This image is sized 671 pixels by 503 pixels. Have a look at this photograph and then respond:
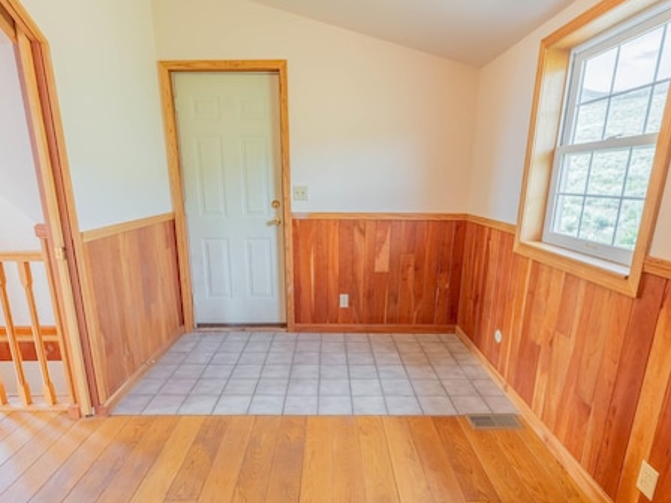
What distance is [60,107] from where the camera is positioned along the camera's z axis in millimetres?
1799

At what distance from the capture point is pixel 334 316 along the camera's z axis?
10.5ft

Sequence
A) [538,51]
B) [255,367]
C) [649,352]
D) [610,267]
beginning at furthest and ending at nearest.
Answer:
[255,367], [538,51], [610,267], [649,352]

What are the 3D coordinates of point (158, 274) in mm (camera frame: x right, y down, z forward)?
(-1302, 177, 2789)

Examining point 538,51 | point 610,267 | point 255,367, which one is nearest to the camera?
point 610,267

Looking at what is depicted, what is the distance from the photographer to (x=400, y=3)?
89.6 inches

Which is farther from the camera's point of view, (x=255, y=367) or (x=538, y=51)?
(x=255, y=367)

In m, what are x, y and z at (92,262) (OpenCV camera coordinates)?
(-1.27, 0.06, 2.00)

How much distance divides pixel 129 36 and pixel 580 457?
11.1 feet

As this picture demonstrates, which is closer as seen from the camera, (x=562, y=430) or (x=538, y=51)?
(x=562, y=430)

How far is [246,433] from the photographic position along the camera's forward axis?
188 centimetres

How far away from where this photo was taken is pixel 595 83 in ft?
6.01

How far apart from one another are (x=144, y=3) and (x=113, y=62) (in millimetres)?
706

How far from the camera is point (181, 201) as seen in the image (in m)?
3.05

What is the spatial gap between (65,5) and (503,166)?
2.51m

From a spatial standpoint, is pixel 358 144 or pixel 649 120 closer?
pixel 649 120

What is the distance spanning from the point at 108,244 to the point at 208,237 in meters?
1.03

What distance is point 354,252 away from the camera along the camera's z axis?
3.11 m

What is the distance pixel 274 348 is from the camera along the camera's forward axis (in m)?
2.89

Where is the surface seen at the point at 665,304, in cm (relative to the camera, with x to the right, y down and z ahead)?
(107, 18, 123)

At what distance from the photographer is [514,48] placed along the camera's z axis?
7.82ft

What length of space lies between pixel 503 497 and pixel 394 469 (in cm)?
45

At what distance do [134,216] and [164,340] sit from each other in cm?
96
